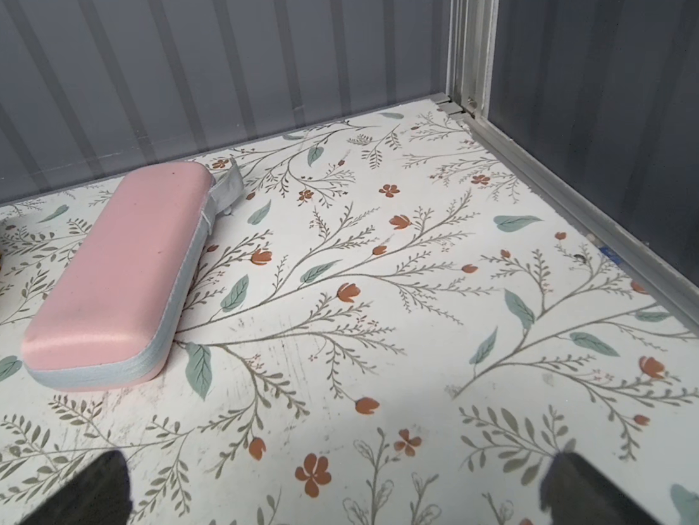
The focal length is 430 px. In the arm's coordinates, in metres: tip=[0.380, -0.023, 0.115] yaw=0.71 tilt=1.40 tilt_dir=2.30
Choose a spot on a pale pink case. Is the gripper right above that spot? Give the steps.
Pale pink case: pixel (102, 328)
Where the gripper would land: below the picture
Offset right in the picture ≈ -0.134 m
Offset up in the picture ≈ 0.105 m
Picture right, in the arm's axes = (cos(yaw), sin(yaw)) = (cos(0.71), sin(0.71)) = (0.758, 0.652)
Picture up, in the arm's axes = (-sin(yaw), cos(yaw)) = (-0.652, 0.758)
Move = offset right × picture right + offset up × picture up = -0.134 × (0.758, 0.652) + 0.105 × (-0.652, 0.758) = (-0.170, -0.008) m
Target = tip + move = (0.380, -0.023) + (-0.170, -0.008) = (0.210, -0.031) m
Length of the move = √((-0.170)² + (-0.008)²) = 0.170 m
Lined up (within 0.02 m)? 0.170 ≥ 0.02, so no
